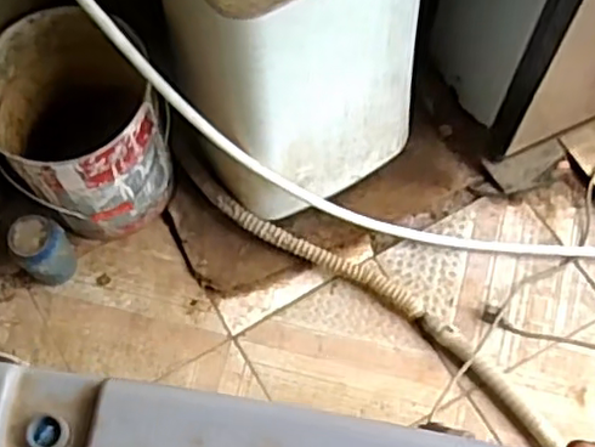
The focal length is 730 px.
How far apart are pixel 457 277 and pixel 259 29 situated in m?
0.63

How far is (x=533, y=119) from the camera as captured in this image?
56.47 inches

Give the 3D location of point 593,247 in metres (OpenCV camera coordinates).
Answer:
(0.529, 0.054, 1.433)

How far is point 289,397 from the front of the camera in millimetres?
1296

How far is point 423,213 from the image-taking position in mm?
1456

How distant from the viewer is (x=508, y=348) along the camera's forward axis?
1346mm

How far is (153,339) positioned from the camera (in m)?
1.33

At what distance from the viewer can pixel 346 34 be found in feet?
3.69

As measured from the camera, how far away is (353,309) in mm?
1368

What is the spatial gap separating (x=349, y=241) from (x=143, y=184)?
1.307ft

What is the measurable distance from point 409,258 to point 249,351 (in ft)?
1.14

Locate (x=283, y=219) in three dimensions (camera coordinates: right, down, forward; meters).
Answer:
(-0.031, -0.003, 1.391)

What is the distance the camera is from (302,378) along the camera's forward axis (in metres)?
1.31

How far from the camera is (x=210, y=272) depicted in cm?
138.3

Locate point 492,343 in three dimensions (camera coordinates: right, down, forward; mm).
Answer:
(340, 218, 1345)
